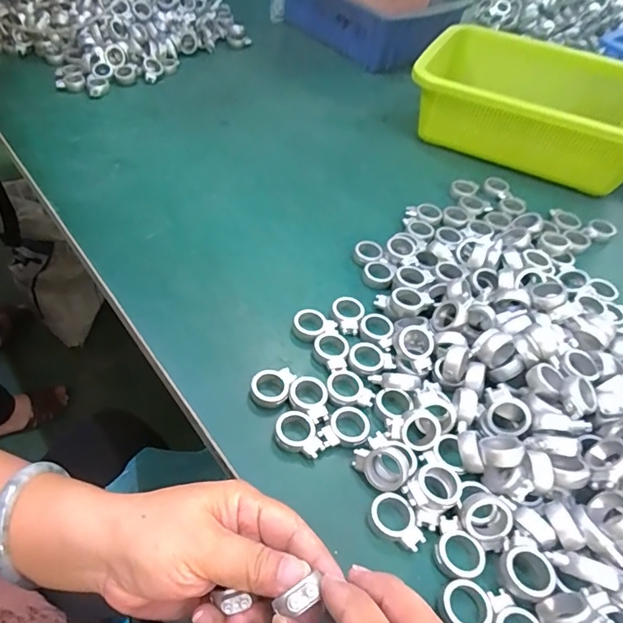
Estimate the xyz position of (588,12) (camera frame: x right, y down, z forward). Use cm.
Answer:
(43.5, -47.3, 85.8)

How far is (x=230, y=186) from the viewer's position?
0.479 meters

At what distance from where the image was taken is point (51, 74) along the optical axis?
574mm

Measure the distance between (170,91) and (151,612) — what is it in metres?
0.585

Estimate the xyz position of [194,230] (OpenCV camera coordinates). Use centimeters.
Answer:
(-11.0, -7.3, 42.8)

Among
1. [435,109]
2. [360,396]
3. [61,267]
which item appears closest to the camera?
[360,396]

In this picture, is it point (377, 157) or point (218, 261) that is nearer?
point (218, 261)

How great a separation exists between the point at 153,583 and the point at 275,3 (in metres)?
0.866

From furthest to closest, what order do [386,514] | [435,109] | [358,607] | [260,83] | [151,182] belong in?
1. [260,83]
2. [435,109]
3. [151,182]
4. [386,514]
5. [358,607]

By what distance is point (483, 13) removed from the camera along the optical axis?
2.879 feet

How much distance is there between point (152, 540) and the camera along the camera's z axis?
198 millimetres

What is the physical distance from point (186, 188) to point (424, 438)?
32.5 centimetres

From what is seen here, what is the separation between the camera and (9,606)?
0.181 metres

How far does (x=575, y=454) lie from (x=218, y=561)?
0.221 meters

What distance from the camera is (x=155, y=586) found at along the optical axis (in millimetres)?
191

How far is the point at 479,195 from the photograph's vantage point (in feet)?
1.700

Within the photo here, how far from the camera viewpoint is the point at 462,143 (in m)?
0.573

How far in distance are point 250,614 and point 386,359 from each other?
0.639ft

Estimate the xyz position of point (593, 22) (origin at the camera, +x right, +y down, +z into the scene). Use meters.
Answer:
(0.441, -0.455, 0.854)

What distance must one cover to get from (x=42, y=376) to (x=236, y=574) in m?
1.049

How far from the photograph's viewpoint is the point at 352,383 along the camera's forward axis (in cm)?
33.2

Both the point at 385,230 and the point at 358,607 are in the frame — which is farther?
the point at 385,230

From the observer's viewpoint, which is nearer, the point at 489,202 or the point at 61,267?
the point at 489,202
